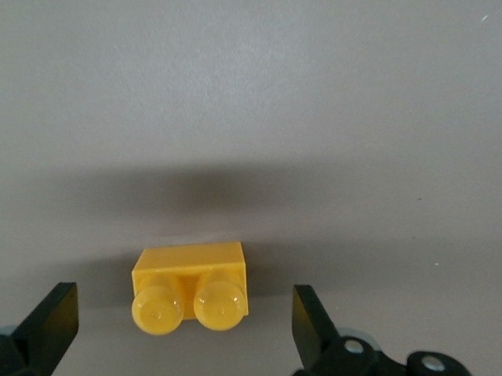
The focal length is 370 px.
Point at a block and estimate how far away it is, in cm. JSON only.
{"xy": [191, 281], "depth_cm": 20.0}
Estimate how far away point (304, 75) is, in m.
0.220
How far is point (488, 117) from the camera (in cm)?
22.4
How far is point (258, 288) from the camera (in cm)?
23.3
